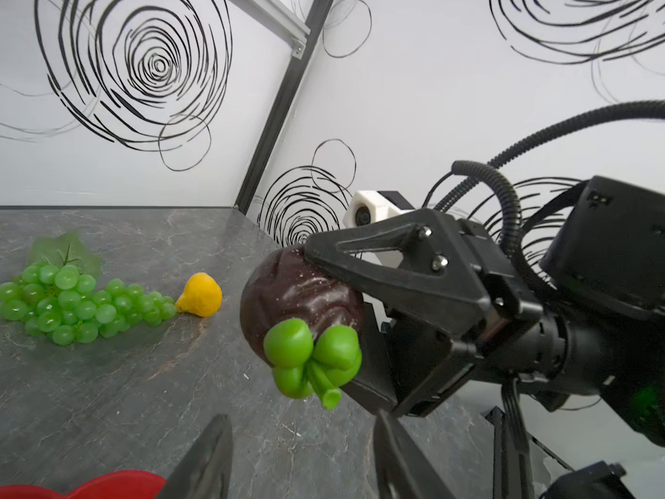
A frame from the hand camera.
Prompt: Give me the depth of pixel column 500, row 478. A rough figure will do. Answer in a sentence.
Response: From where the picture was taken, pixel column 500, row 478 is about 48 cm away.

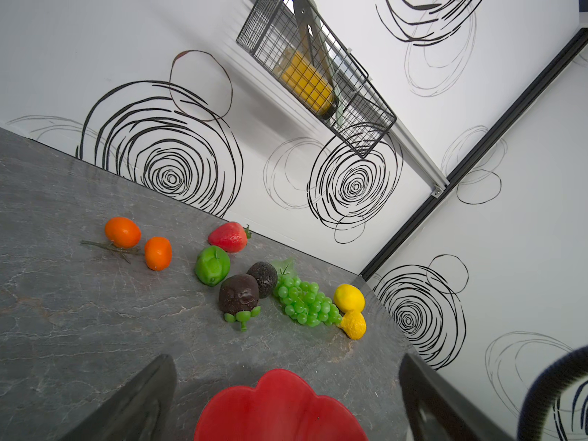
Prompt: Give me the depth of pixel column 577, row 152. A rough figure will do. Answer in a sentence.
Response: From where the picture was taken, pixel column 577, row 152 is about 67 cm away.

